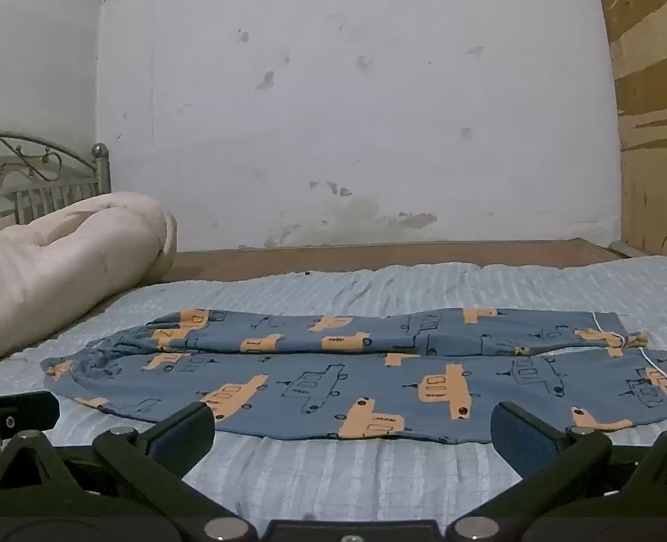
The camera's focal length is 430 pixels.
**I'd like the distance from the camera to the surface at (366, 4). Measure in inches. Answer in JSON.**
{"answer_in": 57.5}

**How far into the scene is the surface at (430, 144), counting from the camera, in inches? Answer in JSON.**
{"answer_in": 60.0}

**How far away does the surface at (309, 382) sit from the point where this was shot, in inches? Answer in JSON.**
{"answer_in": 14.6}

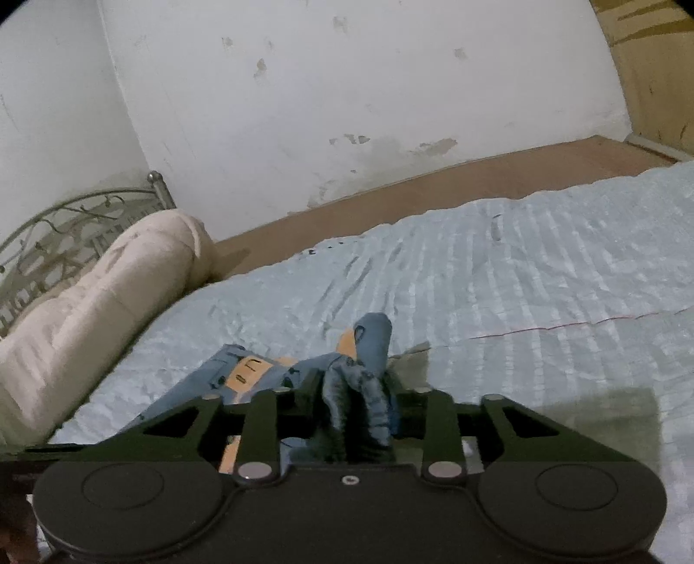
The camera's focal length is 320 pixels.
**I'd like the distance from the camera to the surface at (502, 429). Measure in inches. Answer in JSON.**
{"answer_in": 2.7}

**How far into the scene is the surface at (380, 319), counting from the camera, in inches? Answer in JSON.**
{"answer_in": 6.8}

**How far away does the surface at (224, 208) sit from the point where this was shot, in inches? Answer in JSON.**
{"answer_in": 62.4}

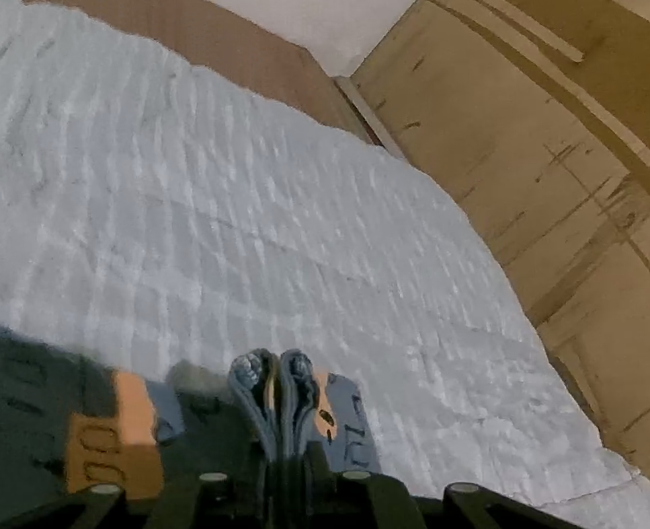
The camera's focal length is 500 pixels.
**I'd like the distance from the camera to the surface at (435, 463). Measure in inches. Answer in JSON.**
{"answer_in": 11.7}

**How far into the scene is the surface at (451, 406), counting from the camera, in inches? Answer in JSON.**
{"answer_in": 14.7}

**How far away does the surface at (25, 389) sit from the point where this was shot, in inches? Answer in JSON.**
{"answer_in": 6.4}

